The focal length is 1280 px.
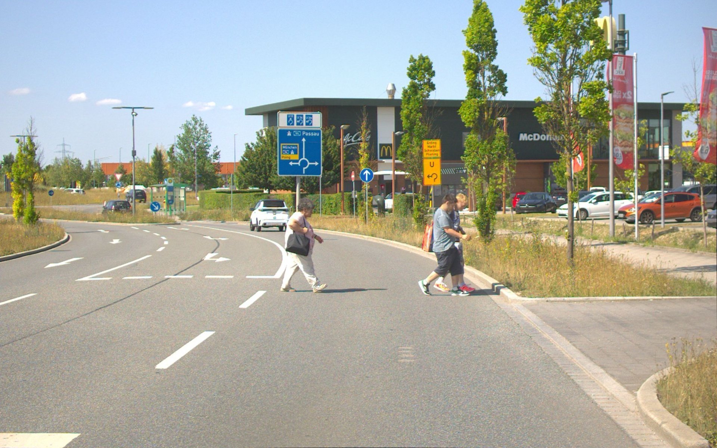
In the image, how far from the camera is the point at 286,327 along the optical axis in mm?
14834

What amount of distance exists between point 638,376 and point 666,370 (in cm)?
49

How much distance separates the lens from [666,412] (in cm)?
860

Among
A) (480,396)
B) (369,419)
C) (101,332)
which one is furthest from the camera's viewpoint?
(101,332)

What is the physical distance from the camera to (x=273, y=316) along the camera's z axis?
1626 cm

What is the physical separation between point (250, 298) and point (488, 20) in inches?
656

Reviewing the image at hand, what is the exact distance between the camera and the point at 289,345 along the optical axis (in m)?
13.1

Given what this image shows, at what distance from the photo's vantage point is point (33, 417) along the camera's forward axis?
8779 millimetres

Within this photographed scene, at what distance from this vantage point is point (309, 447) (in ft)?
25.6

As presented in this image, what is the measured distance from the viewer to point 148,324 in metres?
15.0

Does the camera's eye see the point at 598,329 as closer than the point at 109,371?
No

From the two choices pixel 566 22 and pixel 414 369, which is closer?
pixel 414 369

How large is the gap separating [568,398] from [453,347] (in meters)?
3.13

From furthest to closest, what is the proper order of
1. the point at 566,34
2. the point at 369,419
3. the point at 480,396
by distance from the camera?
1. the point at 566,34
2. the point at 480,396
3. the point at 369,419

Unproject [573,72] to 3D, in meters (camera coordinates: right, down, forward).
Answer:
(3.92, -2.63, 23.05)

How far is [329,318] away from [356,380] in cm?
533

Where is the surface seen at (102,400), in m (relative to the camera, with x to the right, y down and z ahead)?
(-1.88, 1.34, 9.52)

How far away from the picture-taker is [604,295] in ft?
62.1

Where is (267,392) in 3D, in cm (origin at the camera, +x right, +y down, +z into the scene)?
(-69, 133, 993)

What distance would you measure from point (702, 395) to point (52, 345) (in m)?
7.10

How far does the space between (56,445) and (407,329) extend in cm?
734

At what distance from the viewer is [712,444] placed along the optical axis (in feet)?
24.5

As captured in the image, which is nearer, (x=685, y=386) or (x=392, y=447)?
(x=392, y=447)
